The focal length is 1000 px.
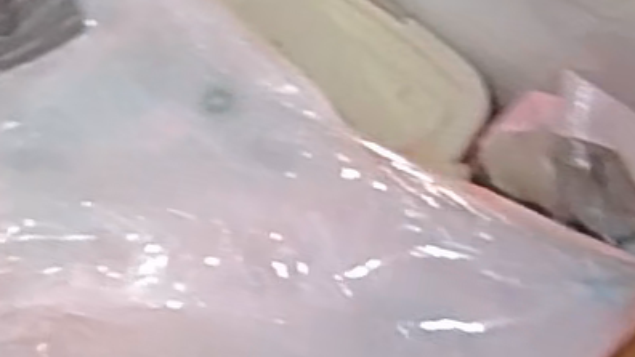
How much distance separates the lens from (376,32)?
4.136ft

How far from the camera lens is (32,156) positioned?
113.9 centimetres

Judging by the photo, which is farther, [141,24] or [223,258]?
[141,24]

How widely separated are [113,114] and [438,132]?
395 mm

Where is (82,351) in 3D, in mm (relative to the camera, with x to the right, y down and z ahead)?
(-229, 170, 961)

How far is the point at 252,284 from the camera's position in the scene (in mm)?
1057

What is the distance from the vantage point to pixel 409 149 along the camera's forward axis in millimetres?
1259

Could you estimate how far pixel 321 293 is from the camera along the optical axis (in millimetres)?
1047

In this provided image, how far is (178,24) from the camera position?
46.25 inches

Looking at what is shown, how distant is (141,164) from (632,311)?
53.2 centimetres

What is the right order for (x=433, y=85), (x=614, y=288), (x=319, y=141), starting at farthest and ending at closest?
(x=433, y=85)
(x=319, y=141)
(x=614, y=288)

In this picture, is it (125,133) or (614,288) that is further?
(125,133)

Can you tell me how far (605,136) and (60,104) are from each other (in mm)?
597

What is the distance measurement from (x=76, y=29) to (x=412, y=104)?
41.9cm

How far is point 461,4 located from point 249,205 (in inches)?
15.80

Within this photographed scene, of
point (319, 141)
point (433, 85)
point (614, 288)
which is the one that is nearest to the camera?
point (614, 288)

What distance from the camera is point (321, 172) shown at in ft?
3.552

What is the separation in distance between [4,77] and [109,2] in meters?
0.156

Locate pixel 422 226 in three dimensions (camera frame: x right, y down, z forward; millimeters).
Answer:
(104, 49, 1044)

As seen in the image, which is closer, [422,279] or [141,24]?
[422,279]

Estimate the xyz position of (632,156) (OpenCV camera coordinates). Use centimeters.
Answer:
(30.0, -2.1, 102.8)

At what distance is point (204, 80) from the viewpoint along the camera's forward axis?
1.152 metres

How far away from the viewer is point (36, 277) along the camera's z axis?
41.24 inches
